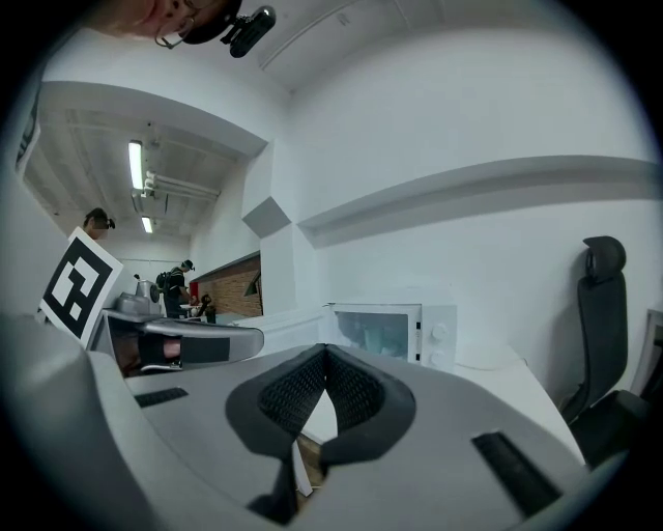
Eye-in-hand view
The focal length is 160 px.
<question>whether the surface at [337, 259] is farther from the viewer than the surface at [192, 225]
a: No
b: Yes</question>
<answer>a</answer>
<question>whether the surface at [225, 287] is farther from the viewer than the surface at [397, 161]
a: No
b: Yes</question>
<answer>b</answer>
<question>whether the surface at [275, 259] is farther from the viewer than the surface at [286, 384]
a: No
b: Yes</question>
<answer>b</answer>
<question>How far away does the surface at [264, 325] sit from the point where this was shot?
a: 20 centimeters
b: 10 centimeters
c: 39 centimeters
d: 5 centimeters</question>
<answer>c</answer>
